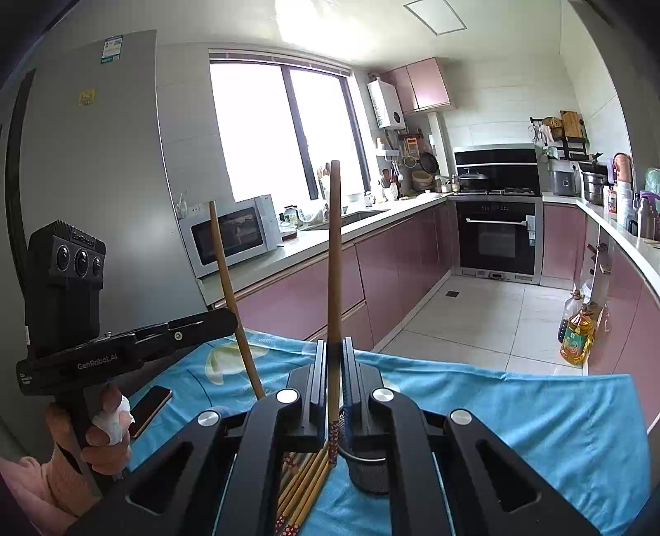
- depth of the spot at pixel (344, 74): 1.86 m
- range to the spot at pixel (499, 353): 1.25 m
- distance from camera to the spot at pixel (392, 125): 2.13 m
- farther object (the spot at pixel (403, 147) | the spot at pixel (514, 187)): The spot at pixel (403, 147)
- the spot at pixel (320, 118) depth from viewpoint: 1.88 m
